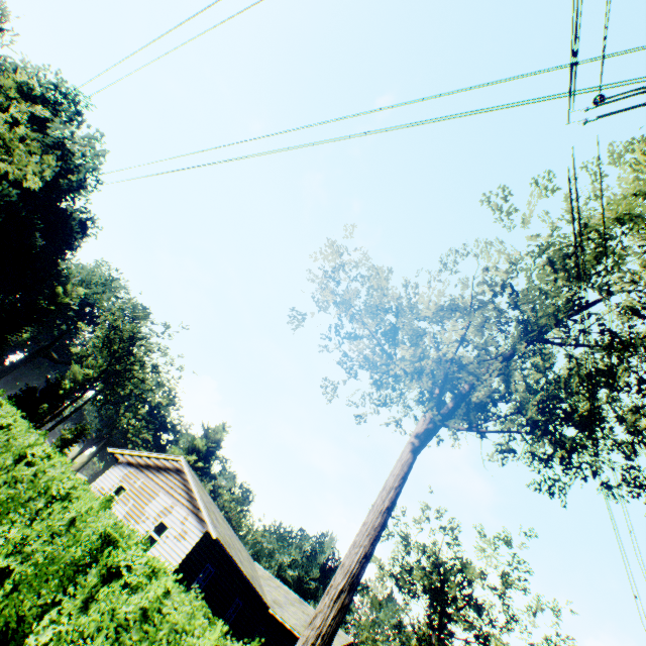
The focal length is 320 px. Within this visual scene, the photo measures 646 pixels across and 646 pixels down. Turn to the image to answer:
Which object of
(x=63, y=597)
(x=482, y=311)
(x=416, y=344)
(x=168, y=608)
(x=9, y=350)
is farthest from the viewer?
(x=9, y=350)

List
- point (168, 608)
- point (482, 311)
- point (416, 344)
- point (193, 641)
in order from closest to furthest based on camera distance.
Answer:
point (193, 641) → point (168, 608) → point (482, 311) → point (416, 344)

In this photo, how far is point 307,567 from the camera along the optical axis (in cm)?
6612

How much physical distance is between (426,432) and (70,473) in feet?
33.1

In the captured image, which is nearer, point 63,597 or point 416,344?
point 63,597

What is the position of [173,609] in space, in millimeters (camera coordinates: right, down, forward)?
(-2482, 4738, 5348)

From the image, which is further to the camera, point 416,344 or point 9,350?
point 9,350

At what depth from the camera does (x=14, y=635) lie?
19.1 feet

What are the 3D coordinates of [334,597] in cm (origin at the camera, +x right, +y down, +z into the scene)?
(26, 614, 723)

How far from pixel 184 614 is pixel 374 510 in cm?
513

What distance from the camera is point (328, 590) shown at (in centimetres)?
737

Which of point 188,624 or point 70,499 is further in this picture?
point 70,499

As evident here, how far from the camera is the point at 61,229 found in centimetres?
4984

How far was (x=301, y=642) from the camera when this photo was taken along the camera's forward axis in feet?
21.9

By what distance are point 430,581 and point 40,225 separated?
224 ft

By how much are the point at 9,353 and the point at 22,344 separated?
3128 mm

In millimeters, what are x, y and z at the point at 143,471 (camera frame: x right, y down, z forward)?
(-12411, 10313, 22375)

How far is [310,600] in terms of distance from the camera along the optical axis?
6131cm

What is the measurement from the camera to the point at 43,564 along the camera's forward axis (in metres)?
6.06

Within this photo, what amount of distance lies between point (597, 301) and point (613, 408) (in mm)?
5144

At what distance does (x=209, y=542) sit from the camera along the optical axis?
60.4 feet

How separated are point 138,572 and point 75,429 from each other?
186ft

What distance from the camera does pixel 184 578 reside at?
17312 millimetres
